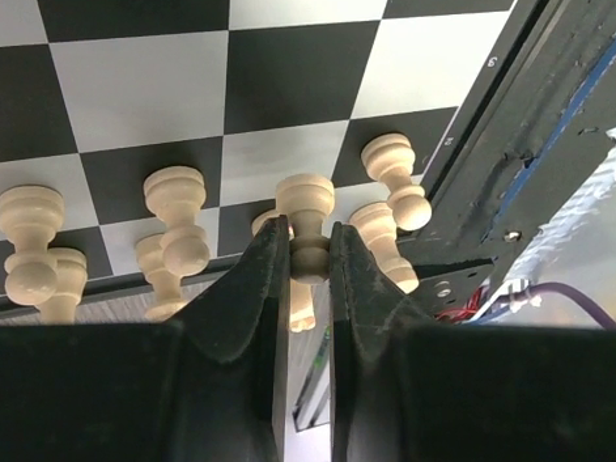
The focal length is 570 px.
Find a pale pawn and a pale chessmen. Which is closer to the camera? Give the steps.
Pale pawn: at (372, 220), depth ≈ 20.2 cm
Pale chessmen: at (387, 152), depth ≈ 16.7 cm
Depths: 16.7 < 20.2
Closer: pale chessmen
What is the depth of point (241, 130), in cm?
14.9
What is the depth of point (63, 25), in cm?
10.8
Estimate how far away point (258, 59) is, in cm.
13.0
